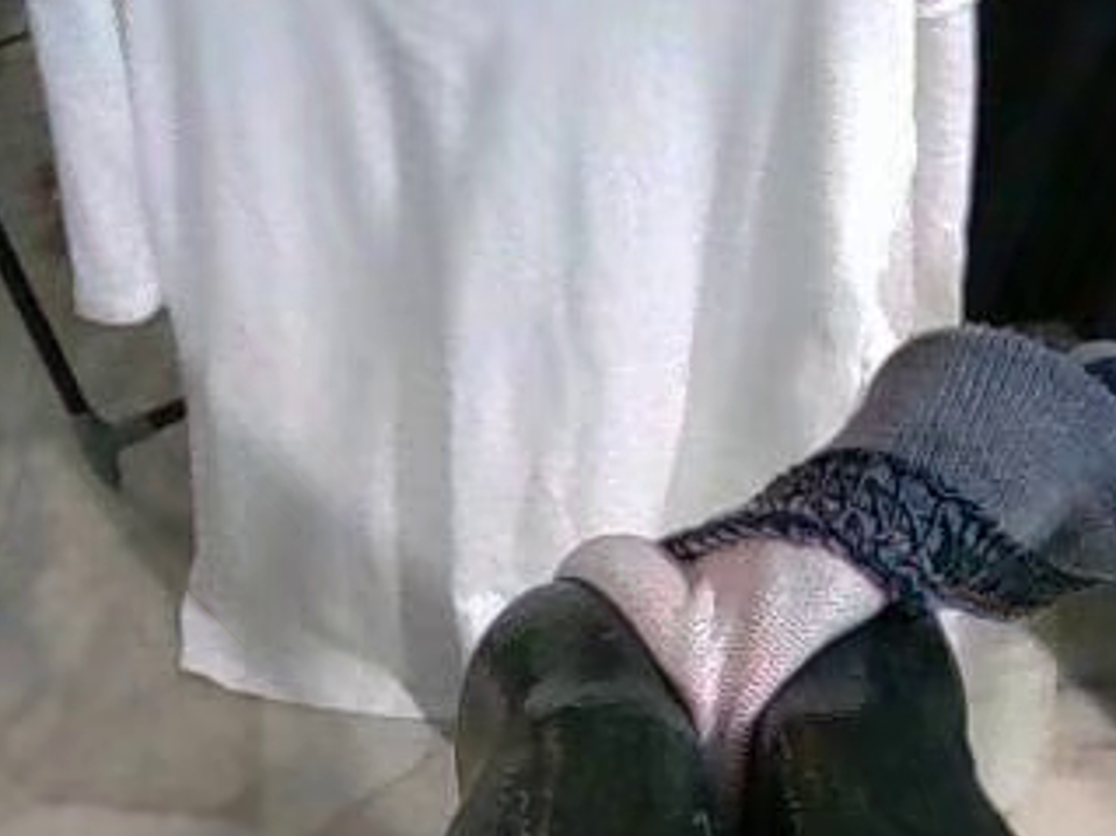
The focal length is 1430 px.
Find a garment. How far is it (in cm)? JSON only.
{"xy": [505, 99], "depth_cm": 64.4}
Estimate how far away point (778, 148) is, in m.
0.637
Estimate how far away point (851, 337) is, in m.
0.669
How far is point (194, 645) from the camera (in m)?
1.022
